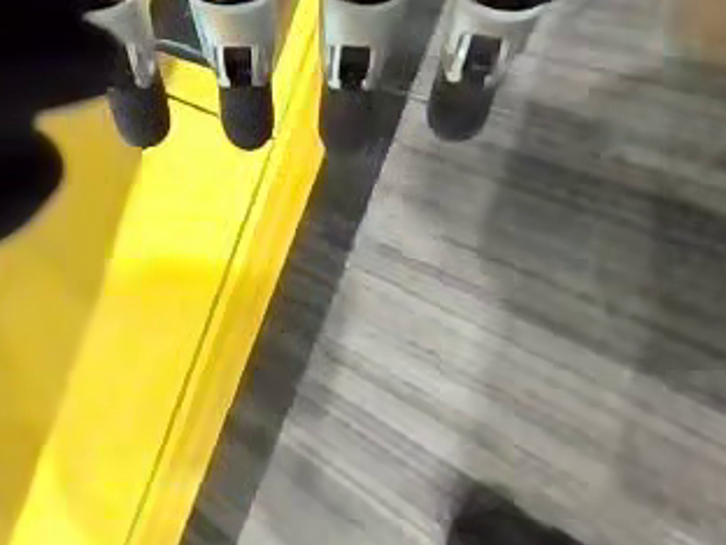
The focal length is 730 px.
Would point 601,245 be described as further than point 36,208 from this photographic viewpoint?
Yes

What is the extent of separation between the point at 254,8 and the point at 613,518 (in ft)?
1.801

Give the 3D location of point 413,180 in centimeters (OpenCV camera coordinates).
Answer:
(4.3, -8.1, 65.0)

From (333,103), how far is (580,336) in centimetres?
47.2

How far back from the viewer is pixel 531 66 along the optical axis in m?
0.611

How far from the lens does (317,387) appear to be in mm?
689

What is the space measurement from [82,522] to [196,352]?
0.515 feet

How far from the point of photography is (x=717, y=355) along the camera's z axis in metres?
0.570

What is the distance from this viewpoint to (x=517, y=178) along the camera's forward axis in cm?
61.8

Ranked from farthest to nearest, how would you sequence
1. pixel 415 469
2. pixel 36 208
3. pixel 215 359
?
1. pixel 415 469
2. pixel 215 359
3. pixel 36 208

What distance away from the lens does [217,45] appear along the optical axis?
15.6 cm

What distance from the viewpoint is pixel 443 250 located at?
644 mm

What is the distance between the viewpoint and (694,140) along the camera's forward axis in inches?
22.37

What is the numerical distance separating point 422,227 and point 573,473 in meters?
0.224

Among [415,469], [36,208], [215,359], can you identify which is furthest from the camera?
[415,469]

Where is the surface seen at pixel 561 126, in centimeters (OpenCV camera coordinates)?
(15.4, -11.5, 60.0)

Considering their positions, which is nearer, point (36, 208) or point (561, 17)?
point (36, 208)

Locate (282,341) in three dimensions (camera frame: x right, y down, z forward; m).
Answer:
(-0.076, 0.064, 0.691)

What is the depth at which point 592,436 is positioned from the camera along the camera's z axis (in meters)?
0.602

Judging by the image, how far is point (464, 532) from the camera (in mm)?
632

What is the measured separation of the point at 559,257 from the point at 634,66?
15.3 cm

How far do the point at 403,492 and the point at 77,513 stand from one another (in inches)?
10.74
